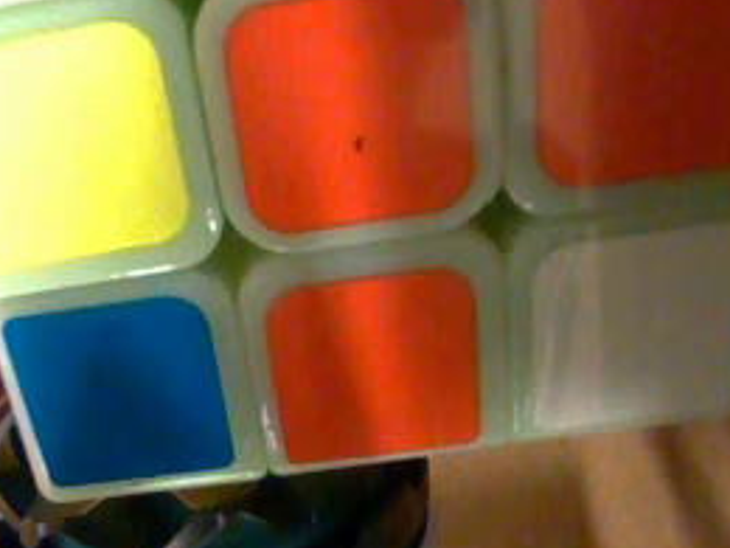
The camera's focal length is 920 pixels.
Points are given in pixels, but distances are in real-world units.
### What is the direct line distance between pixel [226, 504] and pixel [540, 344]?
4cm

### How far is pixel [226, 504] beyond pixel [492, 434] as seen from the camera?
2cm

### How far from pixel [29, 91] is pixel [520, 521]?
11cm

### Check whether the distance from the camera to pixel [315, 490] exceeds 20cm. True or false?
false

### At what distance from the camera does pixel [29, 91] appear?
6cm

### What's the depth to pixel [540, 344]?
7cm

